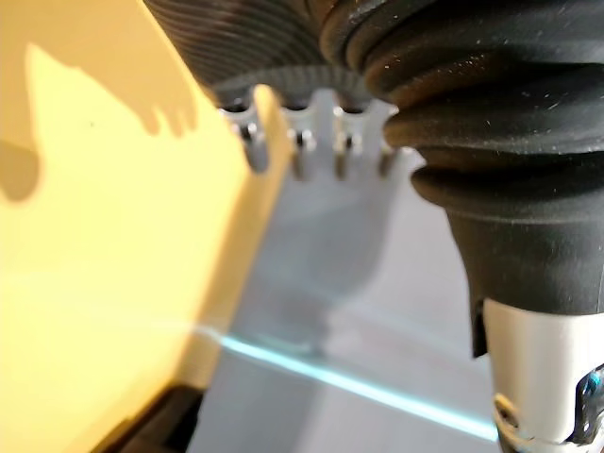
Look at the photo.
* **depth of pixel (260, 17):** 7 cm.
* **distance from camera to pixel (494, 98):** 4 cm.
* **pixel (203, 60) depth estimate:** 9 cm.
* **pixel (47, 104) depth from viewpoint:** 10 cm.
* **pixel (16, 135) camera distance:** 9 cm.
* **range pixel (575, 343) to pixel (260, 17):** 9 cm.
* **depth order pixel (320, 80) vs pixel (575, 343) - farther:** Pixel (320, 80).
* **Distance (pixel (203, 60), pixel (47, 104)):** 6 cm.
